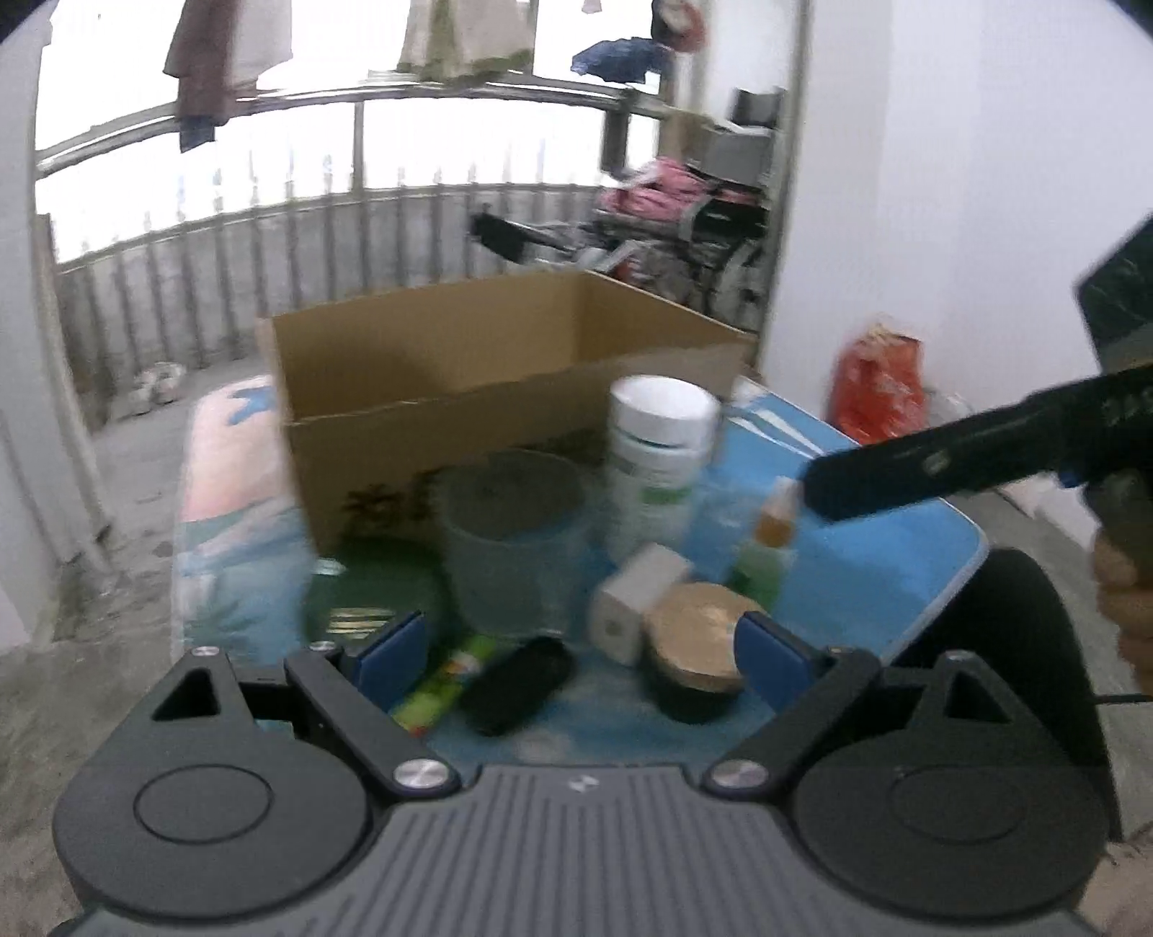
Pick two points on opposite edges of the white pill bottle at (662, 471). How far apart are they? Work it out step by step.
Real size ≈ 5.1 cm
Edges: (606, 468), (701, 474)
Apparent size = √((701 − 606)² + (474 − 468)²) = 95 px
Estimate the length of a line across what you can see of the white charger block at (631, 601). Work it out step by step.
Real size ≈ 6.3 cm
Edges: (601, 651), (665, 547)
Apparent size = √((665 − 601)² + (651 − 547)²) = 122 px
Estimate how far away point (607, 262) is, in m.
1.518
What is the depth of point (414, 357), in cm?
47.4
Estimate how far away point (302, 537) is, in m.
0.332
